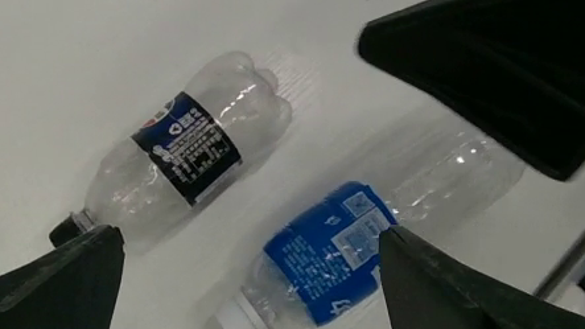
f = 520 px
Would a robot be mistaken if it reported that the dark navy label at (192, 149) appears right of the white-blue label at (324, 251) in the camera image? Yes
To line the dark navy label at (192, 149) up horizontally with the white-blue label at (324, 251) in the image, which way should it slide, right or left? Right
Pushing a blind up over this picture from the bottom, which disappears first: the dark navy label at (192, 149) or the white-blue label at (324, 251)? The white-blue label
